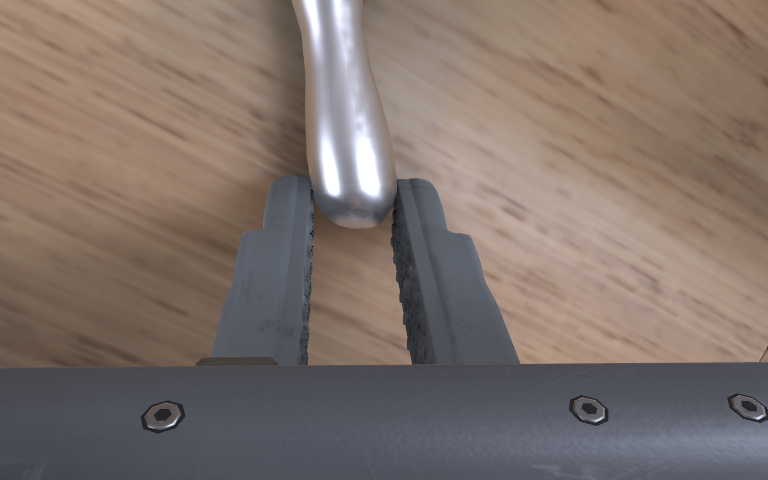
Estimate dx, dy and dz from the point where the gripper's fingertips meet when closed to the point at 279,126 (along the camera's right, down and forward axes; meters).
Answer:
(-0.020, -0.023, 0.000)

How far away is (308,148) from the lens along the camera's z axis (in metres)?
0.149

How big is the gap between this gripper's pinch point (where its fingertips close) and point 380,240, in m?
0.017

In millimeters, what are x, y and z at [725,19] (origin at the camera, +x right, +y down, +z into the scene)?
(109, -70, 191)

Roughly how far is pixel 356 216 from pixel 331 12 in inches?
1.91

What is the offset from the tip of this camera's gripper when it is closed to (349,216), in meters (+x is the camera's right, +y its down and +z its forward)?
(0.000, 0.002, -0.015)

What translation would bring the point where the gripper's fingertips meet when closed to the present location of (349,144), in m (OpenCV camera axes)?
(0.000, -0.015, -0.020)

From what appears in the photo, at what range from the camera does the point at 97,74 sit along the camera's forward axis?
0.151 m

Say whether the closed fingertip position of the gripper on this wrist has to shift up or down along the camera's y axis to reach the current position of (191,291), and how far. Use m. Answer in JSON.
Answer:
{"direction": "down", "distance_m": 0.022}

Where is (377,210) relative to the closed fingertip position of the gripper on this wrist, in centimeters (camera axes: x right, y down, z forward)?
(0.7, 0.1, -1.5)

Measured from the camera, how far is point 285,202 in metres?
0.142

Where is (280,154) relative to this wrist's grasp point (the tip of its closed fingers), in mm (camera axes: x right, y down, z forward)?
(-20, -15, 2)

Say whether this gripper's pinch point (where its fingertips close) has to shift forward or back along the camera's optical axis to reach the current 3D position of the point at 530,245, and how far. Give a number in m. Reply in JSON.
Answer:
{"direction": "forward", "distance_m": 0.025}

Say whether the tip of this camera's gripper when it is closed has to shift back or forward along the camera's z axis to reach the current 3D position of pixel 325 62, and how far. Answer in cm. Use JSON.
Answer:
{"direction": "back", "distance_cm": 2.1}

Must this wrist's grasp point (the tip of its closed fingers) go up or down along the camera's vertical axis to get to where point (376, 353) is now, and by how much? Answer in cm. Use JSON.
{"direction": "down", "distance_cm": 4.3}

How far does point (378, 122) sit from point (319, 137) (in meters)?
0.015

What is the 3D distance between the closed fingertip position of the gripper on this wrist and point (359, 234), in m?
0.013

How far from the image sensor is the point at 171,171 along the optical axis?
0.523 feet

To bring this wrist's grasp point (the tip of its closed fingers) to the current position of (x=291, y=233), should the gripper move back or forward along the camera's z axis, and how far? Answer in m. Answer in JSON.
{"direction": "back", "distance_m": 0.033}
